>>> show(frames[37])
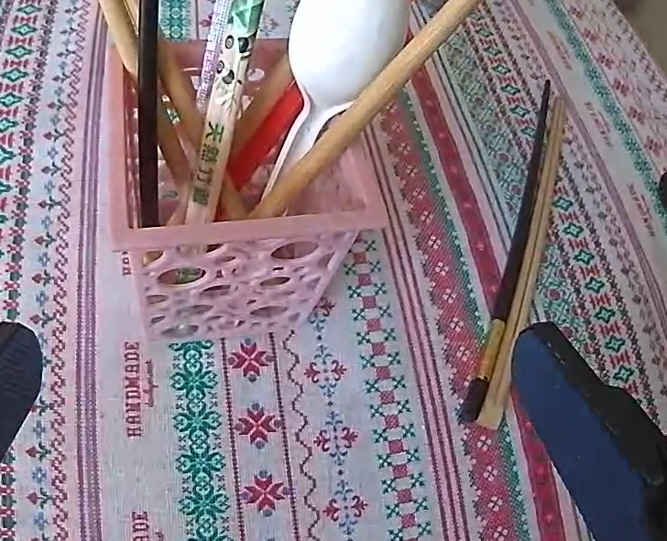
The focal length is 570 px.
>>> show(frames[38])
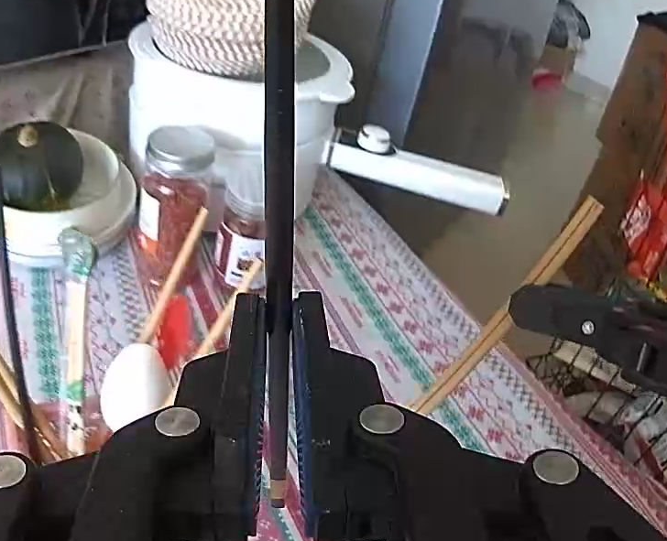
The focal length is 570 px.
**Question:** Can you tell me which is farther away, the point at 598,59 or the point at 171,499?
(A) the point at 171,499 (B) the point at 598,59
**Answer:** B

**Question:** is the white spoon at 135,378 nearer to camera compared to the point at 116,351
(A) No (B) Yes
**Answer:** B

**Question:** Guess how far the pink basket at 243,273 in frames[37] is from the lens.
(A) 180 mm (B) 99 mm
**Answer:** A

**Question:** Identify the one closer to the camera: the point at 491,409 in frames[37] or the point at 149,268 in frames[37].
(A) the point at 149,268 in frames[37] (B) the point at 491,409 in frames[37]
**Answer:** A

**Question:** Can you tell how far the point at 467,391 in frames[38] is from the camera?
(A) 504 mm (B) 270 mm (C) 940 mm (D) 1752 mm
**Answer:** A

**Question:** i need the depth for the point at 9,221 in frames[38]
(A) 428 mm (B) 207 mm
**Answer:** A

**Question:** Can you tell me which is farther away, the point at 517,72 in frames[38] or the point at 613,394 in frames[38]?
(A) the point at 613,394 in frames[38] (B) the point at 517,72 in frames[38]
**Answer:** B

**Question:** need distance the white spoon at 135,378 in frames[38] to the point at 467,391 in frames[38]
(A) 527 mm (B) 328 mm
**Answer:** B

